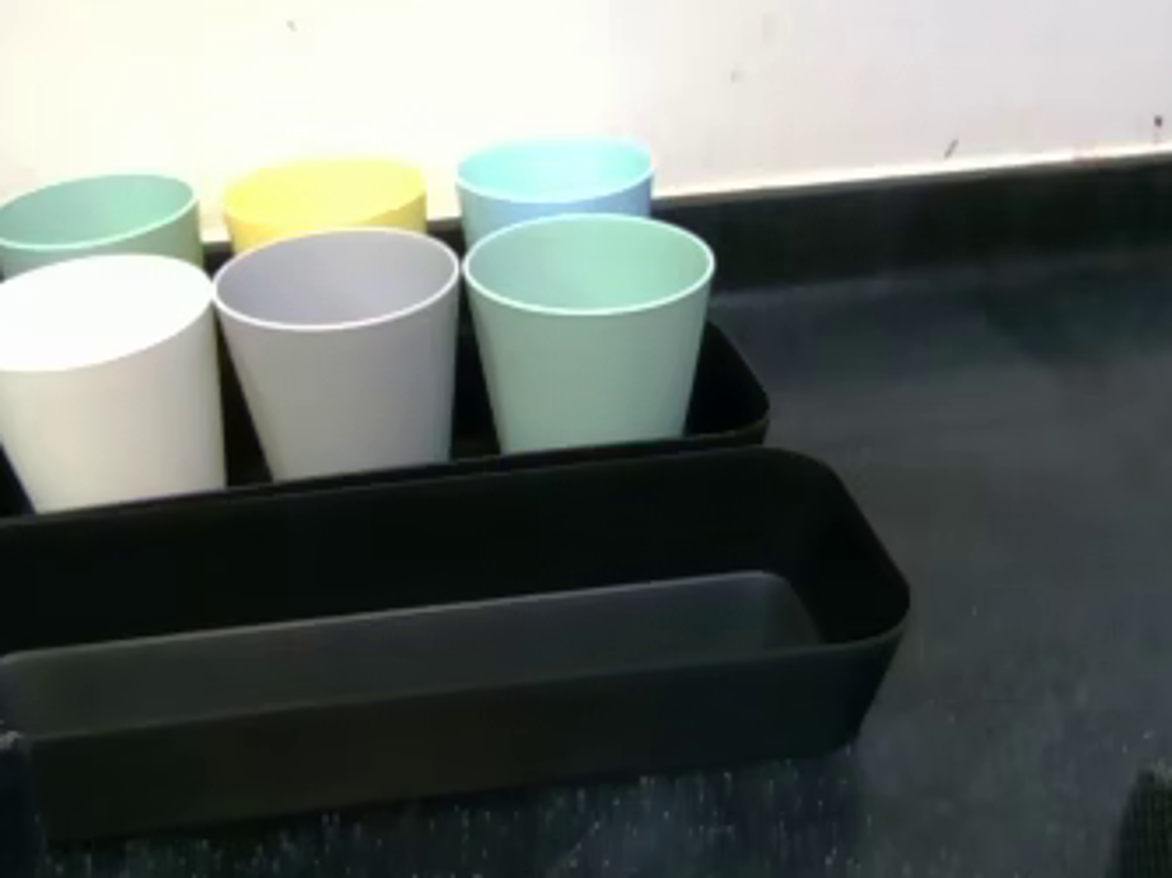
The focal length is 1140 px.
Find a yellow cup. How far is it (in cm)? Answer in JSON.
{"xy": [302, 197], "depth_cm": 40.9}
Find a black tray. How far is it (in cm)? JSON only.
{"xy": [302, 652], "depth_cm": 33.6}
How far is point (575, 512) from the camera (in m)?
0.33
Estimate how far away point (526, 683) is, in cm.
26.4
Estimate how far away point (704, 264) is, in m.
0.33
